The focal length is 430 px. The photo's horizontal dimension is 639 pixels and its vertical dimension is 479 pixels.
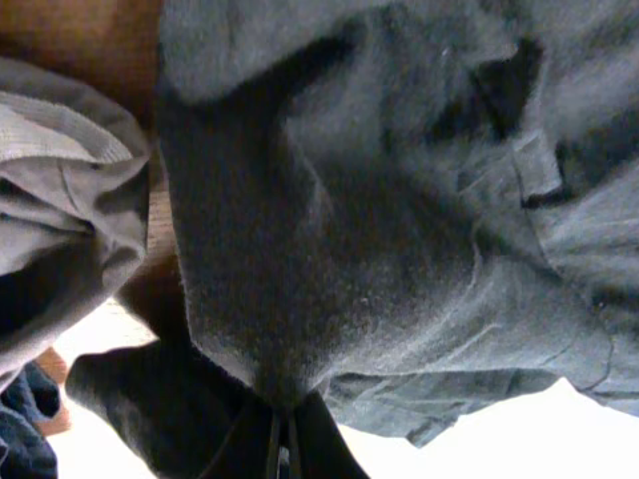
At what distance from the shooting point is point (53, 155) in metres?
0.08

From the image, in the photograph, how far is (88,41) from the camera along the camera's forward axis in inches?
3.71

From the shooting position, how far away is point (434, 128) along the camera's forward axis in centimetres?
14.0

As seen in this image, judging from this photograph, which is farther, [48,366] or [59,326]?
[48,366]

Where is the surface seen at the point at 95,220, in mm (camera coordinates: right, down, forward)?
(-49, -4, 91)

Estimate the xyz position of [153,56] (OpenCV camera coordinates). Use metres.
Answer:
(-0.039, -0.043, 0.099)

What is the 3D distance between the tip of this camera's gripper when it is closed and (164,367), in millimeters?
62

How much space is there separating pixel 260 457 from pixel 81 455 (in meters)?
0.19

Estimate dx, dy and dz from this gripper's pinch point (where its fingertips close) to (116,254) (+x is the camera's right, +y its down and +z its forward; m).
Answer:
(-0.044, -0.030, 0.012)

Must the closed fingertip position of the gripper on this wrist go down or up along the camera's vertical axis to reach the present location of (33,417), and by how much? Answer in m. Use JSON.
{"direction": "down", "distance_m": 0.034}

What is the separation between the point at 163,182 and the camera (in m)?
0.12

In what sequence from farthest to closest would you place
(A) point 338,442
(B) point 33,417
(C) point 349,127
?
(B) point 33,417
(C) point 349,127
(A) point 338,442

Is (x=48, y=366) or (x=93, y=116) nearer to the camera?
(x=93, y=116)

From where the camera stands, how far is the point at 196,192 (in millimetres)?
106

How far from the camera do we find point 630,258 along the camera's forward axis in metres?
0.19

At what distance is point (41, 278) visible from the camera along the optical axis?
0.367 feet

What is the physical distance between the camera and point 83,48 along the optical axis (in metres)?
0.10

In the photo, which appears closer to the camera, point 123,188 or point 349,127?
point 123,188

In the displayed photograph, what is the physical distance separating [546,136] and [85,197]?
0.14m

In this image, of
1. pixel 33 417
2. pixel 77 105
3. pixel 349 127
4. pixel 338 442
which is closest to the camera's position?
pixel 338 442

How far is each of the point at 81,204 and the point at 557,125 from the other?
0.15 meters

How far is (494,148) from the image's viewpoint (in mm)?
149

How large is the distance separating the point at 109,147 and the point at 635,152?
0.17m

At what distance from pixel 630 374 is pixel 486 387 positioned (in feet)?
0.26

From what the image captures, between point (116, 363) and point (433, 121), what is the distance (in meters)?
0.13

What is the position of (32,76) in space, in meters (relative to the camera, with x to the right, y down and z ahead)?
(-0.062, -0.035, 0.088)

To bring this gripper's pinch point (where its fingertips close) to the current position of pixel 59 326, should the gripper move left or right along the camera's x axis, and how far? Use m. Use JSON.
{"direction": "left", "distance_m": 0.061}
